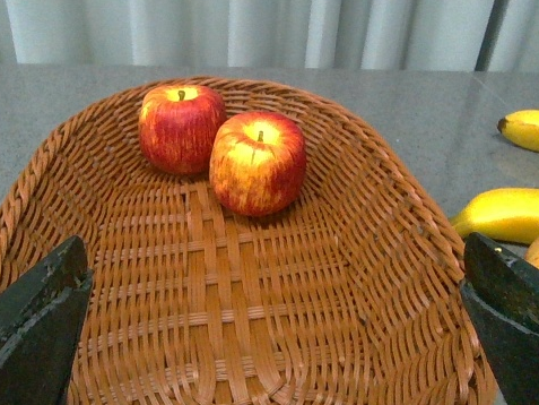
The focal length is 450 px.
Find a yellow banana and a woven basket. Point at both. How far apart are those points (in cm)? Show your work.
Yellow banana: at (514, 215), depth ≈ 31.2 cm
Woven basket: at (321, 303), depth ≈ 26.2 cm
Difference in the image plane ≈ 15.2 cm
Depth difference = 31.2 - 26.2 = 5.0 cm
Straight-line distance = √(difference in the image plane² + depth difference²) = √(15.2² + 5.0²) = 16.0 cm
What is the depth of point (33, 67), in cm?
62.3
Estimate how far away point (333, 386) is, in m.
0.22
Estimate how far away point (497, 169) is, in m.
0.41
